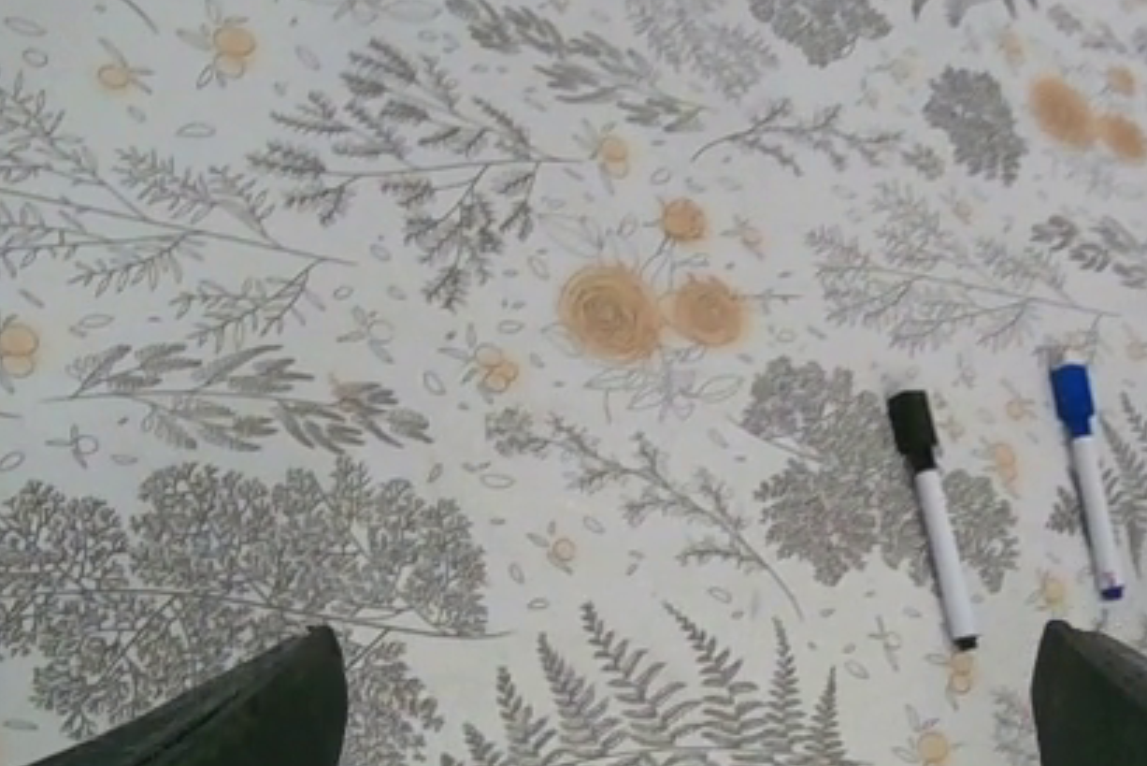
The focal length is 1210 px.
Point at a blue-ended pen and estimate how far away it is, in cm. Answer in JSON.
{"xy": [1072, 380], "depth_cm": 52.5}
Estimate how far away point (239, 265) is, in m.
0.385
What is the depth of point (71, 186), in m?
0.368
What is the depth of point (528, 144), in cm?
44.9
